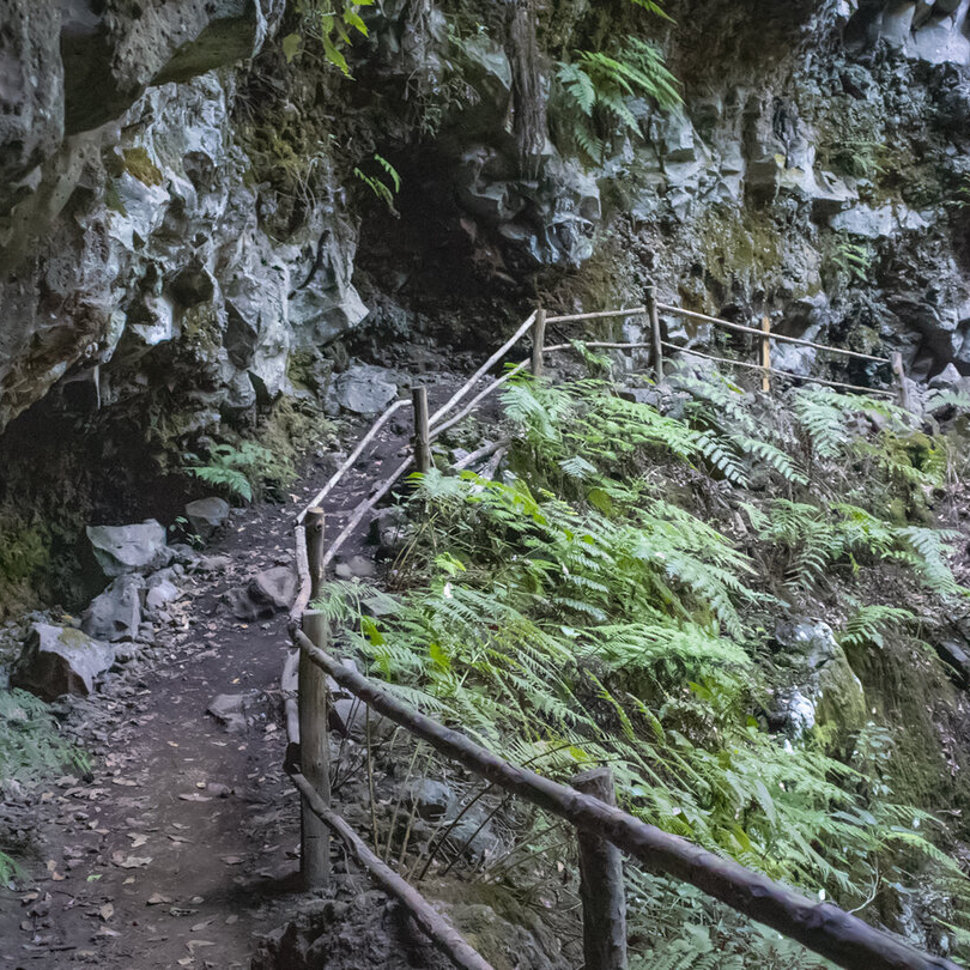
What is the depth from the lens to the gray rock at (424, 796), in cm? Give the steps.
Edge pixels: (400, 796), (453, 796)
Real size parallel to the image plane ~ 20.8 cm
Size in the image = 453 - 400 = 53 px
Focal length ~ 860 px
Depth = focal length * real size / size in the image = 860 * 20.8 / 53 = 337.5 cm
